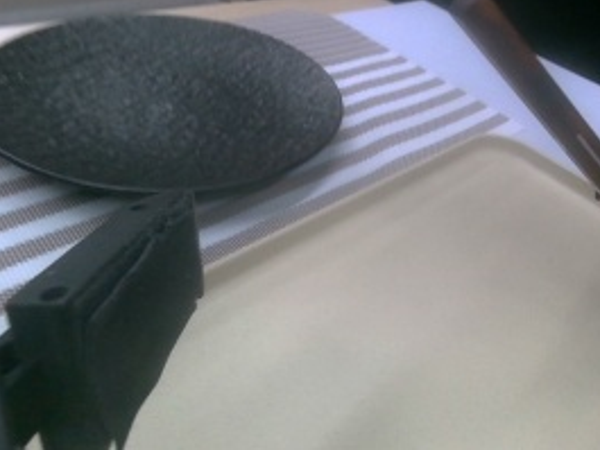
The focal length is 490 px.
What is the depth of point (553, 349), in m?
0.225
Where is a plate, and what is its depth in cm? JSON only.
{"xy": [152, 96], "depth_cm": 31.3}
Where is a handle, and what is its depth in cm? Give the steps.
Position in the image: (533, 78)
Edge pixels: (527, 106), (556, 84)
Span in pixels = √((556 − 527)² + (106 − 84)²) = 36 px
Actual span ≈ 1.1 cm
Distance = focal length × actual span ÷ span in pixels = 490 × 1.1 ÷ 36 = 15.0 cm
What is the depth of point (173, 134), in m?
0.285
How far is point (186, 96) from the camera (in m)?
0.321
